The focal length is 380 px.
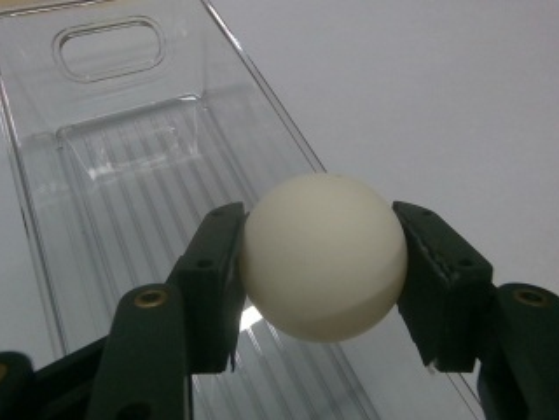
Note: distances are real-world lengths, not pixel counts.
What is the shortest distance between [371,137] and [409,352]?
0.448 feet

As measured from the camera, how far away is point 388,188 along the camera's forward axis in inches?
9.21

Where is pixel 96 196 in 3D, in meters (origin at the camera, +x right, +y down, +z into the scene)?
(-0.100, -0.007, 0.208)

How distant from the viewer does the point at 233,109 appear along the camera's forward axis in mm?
251

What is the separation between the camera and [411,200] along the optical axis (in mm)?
231

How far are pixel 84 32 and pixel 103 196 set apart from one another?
0.083m

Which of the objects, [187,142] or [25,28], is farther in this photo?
[187,142]

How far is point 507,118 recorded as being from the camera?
0.914 ft

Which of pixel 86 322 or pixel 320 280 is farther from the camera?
pixel 86 322

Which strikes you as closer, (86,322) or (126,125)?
(86,322)

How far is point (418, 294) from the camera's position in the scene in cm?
7.0

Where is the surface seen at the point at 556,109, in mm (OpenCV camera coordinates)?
(214, -78, 290)

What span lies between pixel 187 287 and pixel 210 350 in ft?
0.048

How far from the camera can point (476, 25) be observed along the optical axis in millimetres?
334

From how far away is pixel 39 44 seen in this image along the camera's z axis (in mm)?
182

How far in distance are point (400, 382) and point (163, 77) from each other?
0.230m

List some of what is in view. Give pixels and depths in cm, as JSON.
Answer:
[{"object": "ball", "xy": [322, 258], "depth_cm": 6.9}]

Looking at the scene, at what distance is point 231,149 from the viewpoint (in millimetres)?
234
